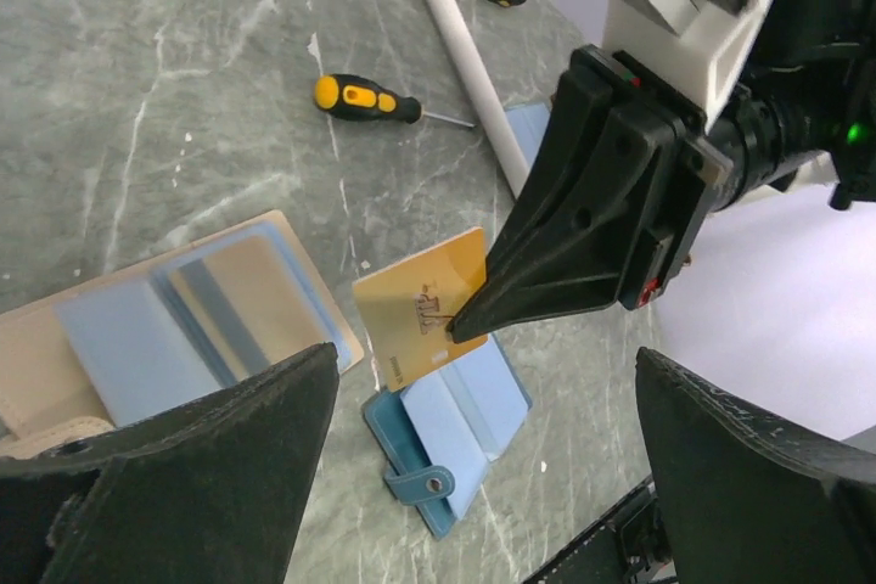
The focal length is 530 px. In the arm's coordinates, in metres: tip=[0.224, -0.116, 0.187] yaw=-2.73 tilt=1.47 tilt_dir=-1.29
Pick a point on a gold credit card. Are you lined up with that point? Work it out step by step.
Gold credit card: at (415, 292)
Going straight down, the gripper lands at: (188, 443)
Offset right in the picture ~ 0.020 m
Offset up in the picture ~ 0.049 m
Picture right, in the arm's axes = (cos(yaw), sin(yaw)) = (cos(-2.73), sin(-2.73)) = (-0.916, -0.400)
Picture up, in the arm's axes = (-sin(yaw), cos(yaw)) = (0.400, -0.916)
Move = offset right * picture right + offset up * picture up = 0.020 * (-0.916, -0.400) + 0.049 * (0.400, -0.916) = (0.001, -0.053) m
Goal = tip + move = (0.224, -0.116) + (0.001, -0.053) = (0.225, -0.169) m
Length of the move = sqrt(0.001**2 + (-0.053)**2) = 0.053 m
Lined up (within 0.02 m)? 0.053 >= 0.02, so no
